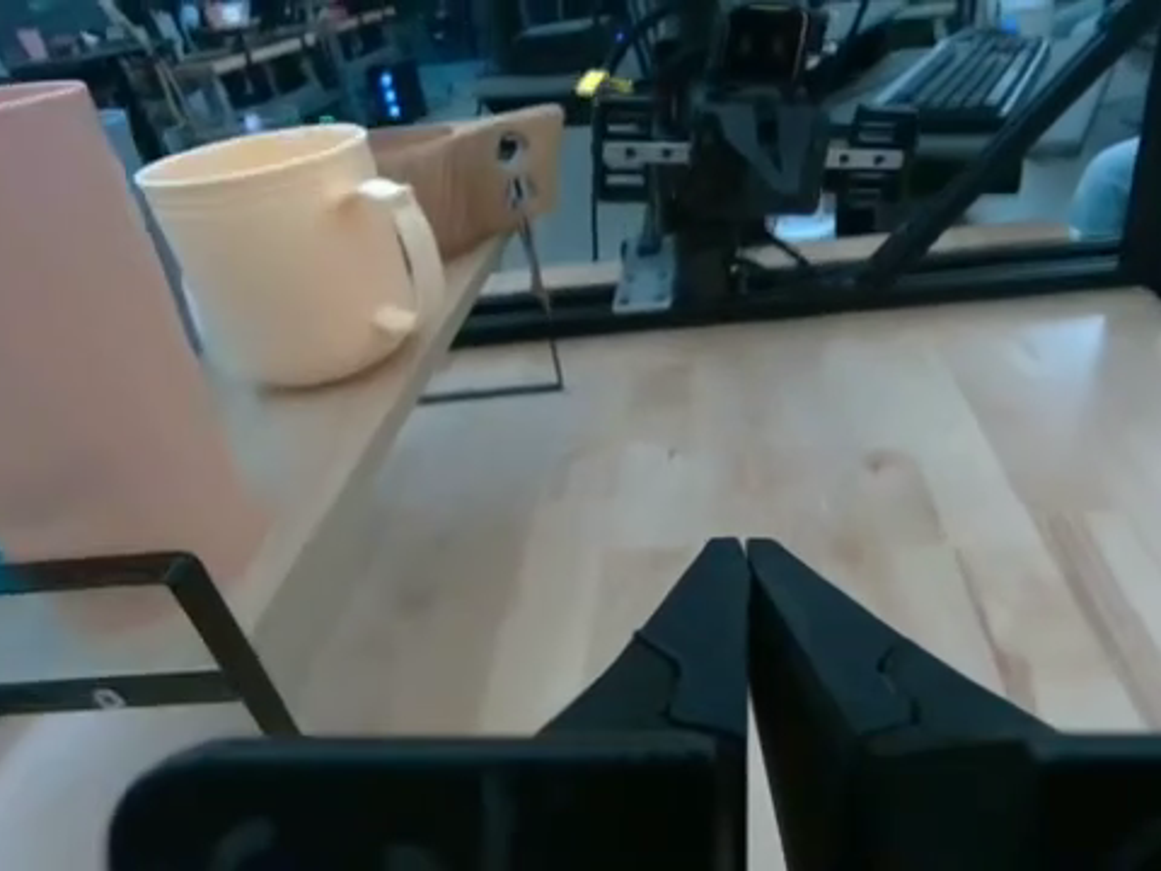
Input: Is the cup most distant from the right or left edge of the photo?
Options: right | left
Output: right
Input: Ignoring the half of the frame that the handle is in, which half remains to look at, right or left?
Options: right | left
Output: right
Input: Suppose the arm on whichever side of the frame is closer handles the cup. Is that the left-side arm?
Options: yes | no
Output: yes
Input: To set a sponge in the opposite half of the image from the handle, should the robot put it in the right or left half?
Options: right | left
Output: right
